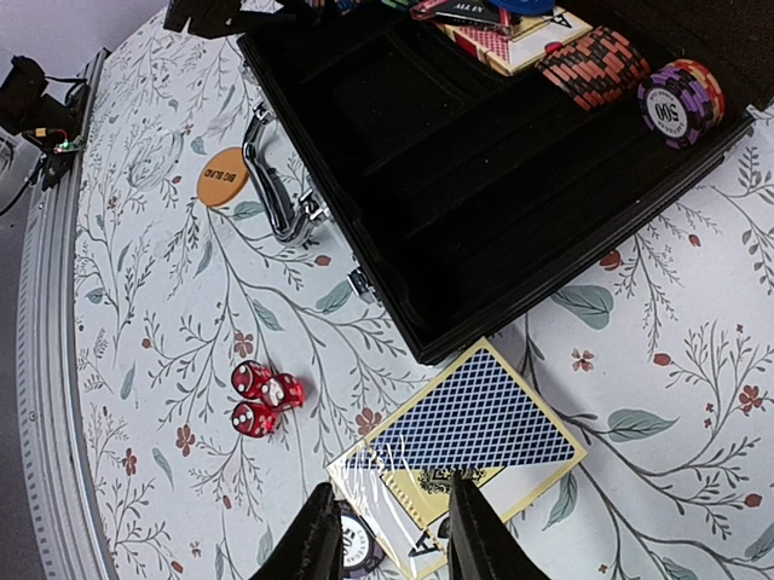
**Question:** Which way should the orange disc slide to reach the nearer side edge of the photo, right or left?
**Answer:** left

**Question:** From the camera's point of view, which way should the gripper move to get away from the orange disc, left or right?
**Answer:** right

